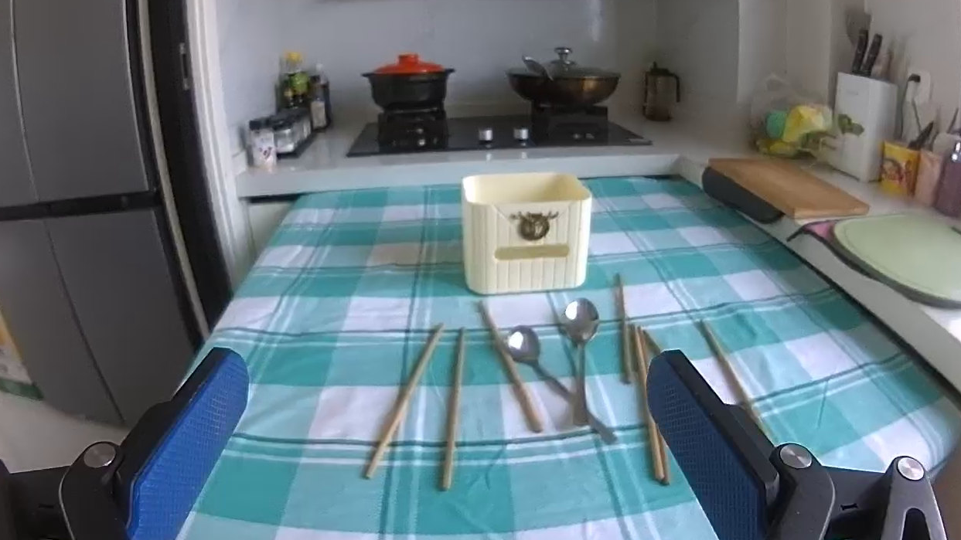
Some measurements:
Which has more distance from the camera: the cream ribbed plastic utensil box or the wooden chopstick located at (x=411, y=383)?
cream ribbed plastic utensil box
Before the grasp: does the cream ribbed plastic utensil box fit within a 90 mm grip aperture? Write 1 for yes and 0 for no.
0
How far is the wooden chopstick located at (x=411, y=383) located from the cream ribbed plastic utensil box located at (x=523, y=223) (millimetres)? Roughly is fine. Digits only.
239
